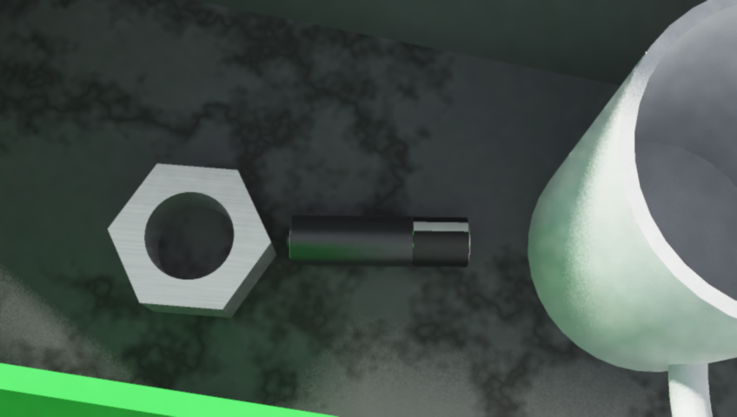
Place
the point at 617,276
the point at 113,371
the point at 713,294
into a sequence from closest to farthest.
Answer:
the point at 713,294 < the point at 617,276 < the point at 113,371

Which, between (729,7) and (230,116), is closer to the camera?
(729,7)

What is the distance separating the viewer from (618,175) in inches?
7.99

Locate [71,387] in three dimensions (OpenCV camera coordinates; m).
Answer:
(-0.050, 0.030, 0.181)

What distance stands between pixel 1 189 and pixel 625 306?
0.598 ft

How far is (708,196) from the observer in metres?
0.308

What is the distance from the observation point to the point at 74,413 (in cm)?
29.4

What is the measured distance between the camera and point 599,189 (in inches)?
8.61

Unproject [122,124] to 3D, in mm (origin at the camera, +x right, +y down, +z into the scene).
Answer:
(-73, -25, 315)

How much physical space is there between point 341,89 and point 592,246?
11.1 centimetres

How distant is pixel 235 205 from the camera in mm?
289

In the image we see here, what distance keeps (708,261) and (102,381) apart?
18.9cm

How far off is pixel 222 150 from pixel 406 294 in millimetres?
69

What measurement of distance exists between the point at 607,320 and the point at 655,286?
0.160 ft

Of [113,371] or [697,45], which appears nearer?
[697,45]

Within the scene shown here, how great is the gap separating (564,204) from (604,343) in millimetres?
46

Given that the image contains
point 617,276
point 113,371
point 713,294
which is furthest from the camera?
point 113,371

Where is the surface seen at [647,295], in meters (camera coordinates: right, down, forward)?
(0.057, 0.018, 0.218)

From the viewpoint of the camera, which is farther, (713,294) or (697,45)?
(697,45)

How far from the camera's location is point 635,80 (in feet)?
0.672

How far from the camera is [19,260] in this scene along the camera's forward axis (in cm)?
30.6

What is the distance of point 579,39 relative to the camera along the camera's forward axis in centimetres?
29.2

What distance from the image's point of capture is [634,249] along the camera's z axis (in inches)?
8.16
